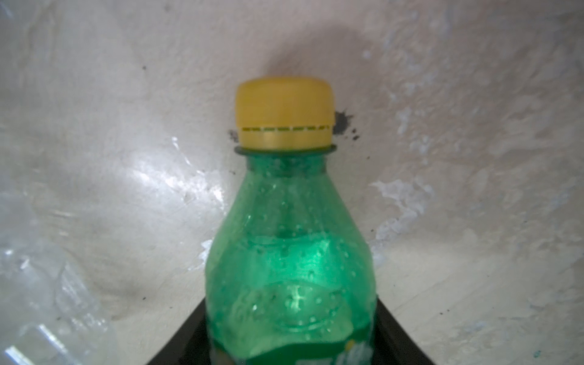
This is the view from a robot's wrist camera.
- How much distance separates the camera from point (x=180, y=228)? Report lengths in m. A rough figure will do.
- Approx. 0.10 m.
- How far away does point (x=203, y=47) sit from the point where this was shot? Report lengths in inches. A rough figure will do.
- Approx. 3 in.
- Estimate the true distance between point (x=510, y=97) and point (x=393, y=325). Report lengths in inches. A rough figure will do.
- Approx. 4 in.
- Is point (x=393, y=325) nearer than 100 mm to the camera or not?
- Yep.
